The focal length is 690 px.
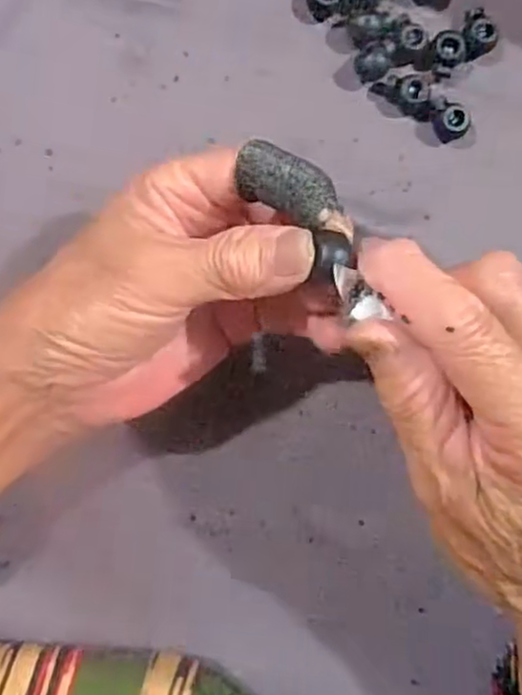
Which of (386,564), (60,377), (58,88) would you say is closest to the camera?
(60,377)

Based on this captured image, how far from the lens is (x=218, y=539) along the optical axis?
307mm

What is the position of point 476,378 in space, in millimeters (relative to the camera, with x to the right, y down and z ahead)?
(56, 8, 181)

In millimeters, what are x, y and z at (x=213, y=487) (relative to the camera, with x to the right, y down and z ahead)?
(-20, 59, 304)

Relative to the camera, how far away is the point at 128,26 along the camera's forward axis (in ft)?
0.935

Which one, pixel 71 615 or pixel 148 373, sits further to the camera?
pixel 71 615

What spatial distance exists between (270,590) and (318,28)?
0.246 m

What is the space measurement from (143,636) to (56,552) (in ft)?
0.170

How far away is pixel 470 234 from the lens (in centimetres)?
30.2

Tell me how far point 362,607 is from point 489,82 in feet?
0.785

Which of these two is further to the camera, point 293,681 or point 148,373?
point 293,681

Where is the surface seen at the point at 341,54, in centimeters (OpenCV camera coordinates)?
(3.5, -12.9, 29.2)

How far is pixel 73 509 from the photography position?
0.977ft

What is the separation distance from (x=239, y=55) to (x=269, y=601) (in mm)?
237

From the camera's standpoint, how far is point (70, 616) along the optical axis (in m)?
0.305

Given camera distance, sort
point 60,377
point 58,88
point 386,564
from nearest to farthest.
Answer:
point 60,377
point 58,88
point 386,564

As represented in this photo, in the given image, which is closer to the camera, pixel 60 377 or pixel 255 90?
pixel 60 377

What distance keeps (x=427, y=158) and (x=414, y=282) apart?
0.450 ft

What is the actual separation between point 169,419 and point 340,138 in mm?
143

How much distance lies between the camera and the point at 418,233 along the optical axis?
0.299 m

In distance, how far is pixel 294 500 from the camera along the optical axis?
0.308 meters

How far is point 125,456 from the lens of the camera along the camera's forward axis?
0.964 feet

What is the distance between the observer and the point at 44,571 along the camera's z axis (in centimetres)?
30.0
